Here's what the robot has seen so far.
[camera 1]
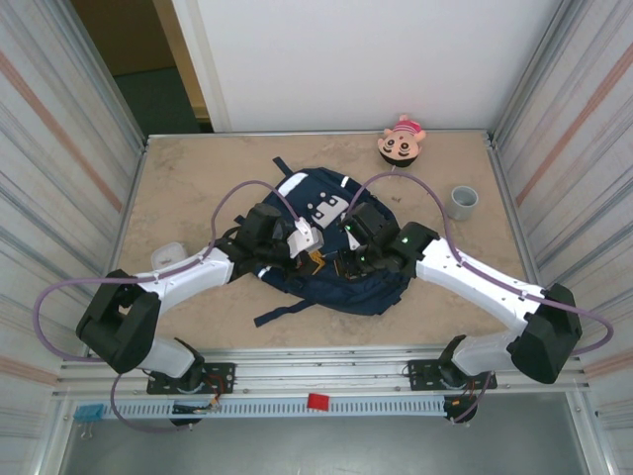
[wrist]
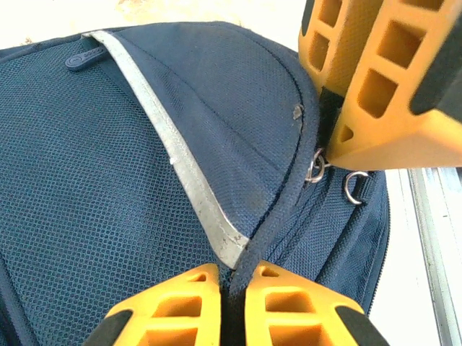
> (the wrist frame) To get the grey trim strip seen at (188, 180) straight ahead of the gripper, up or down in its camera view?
up
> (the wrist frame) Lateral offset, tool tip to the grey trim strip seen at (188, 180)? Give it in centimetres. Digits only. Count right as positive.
-1.5
